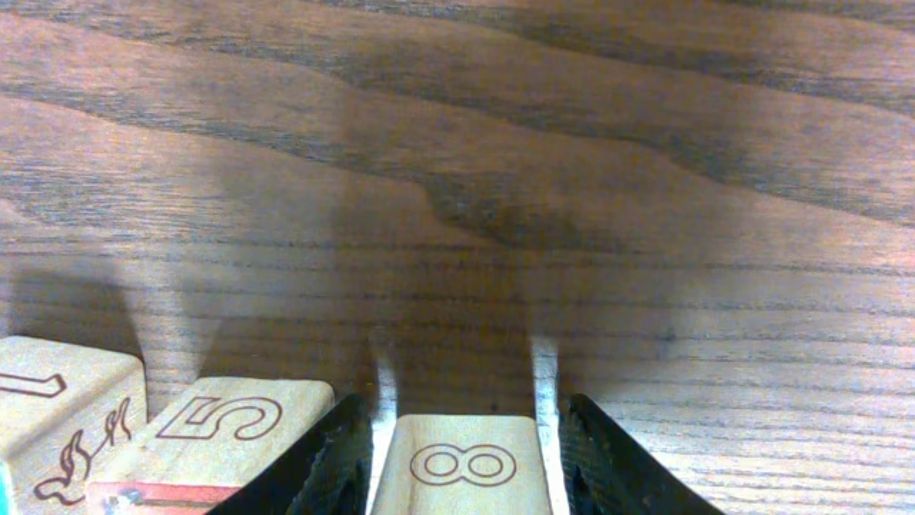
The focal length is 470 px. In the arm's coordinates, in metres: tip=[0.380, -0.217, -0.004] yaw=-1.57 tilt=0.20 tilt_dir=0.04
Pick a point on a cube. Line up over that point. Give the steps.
Cube: pixel (72, 385)
Going straight down, the gripper lands at: (456, 422)
Error right in the picture ≈ -0.070 m
Error up in the picture ≈ 0.012 m
Picture right, in the arm's axes = (cos(yaw), sin(yaw)) = (cos(-1.57), sin(-1.57)) = (0.001, -1.000)
Picture up, in the arm's axes = (-sin(yaw), cos(yaw)) = (1.000, 0.001)
Move = error right × picture right + error up × picture up = -0.070 × (0.001, -1.000) + 0.012 × (1.000, 0.001) = (0.012, 0.070) m
Target = tip + move = (0.380, -0.217) + (0.012, 0.070) = (0.392, -0.147) m
Length of the move = √(0.012² + 0.070²) = 0.071 m
Already lined up (within 0.02 m)? 0.071 ≥ 0.02, so no
